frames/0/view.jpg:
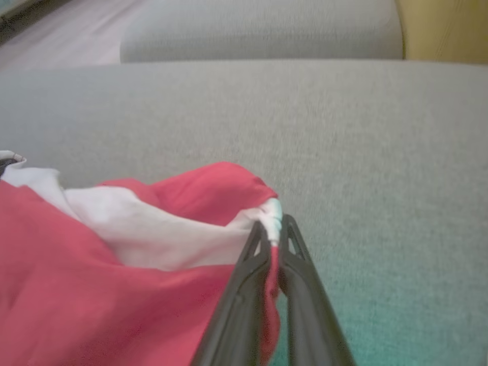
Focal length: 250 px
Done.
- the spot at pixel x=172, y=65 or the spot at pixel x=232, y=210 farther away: the spot at pixel x=172, y=65
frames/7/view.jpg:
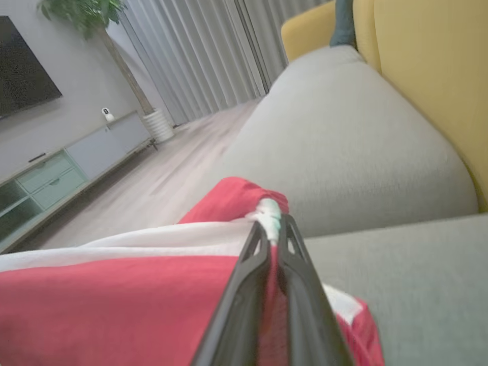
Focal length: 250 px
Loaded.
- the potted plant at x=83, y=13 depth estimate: 287.8 centimeters
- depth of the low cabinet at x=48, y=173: 203.0 centimeters
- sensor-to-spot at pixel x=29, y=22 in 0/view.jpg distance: 209.2 centimeters
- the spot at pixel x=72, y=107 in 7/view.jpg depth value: 270.7 centimeters
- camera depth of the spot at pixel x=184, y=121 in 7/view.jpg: 413.8 centimeters
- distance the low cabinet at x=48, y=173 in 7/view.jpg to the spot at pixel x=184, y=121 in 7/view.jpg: 235.8 centimeters
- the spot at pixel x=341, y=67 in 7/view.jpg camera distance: 116.1 centimeters
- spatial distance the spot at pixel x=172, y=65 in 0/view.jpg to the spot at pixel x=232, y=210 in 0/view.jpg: 28.2 centimeters
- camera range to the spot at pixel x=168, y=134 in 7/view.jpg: 343.9 centimeters
